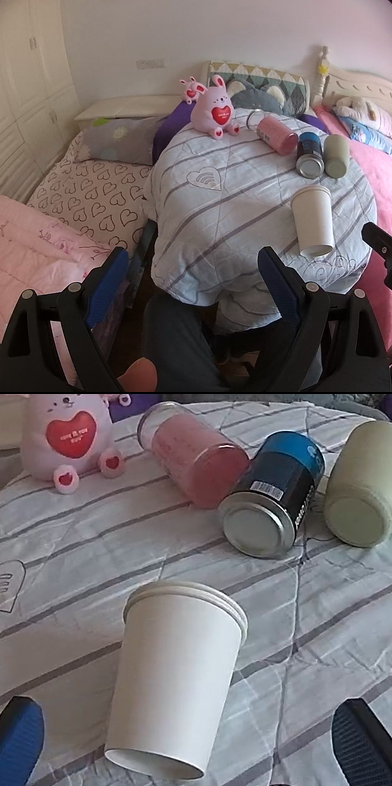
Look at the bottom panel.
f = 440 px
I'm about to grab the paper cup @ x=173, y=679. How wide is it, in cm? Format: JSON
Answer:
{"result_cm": 6.0}
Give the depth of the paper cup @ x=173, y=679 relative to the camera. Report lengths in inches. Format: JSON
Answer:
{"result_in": 8.4}
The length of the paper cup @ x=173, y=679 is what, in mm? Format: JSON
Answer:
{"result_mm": 111}
